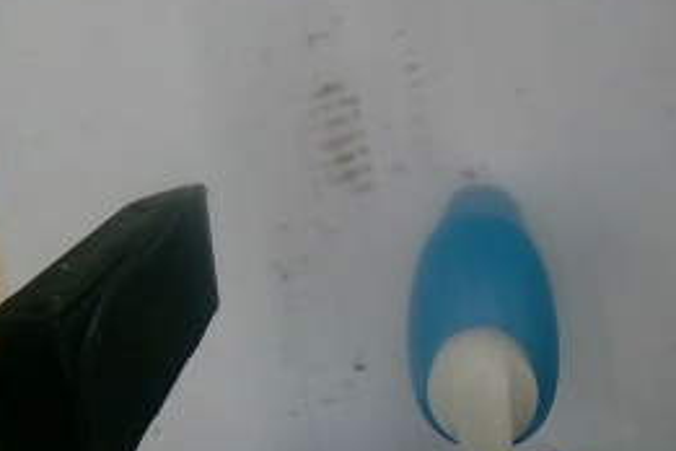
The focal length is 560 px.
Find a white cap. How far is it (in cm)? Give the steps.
Position in the image: (483, 387)
Endpoints: (441, 348), (522, 429)
Size in pixels = √((522 − 441)² + (429 − 348)²) = 115 px
True size ≈ 3.2 cm
Depth = focal length × true size / size in pixels = 560 × 3.2 / 115 = 15.6 cm
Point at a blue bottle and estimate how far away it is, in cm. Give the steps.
Position in the image: (483, 320)
Endpoints: (410, 325), (555, 325)
Size in pixels = 555 − 410 = 145 px
True size ≈ 5.1 cm
Depth = focal length × true size / size in pixels = 560 × 5.1 / 145 = 19.7 cm
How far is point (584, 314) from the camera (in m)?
0.344
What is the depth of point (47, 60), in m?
0.383
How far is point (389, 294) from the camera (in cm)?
36.0
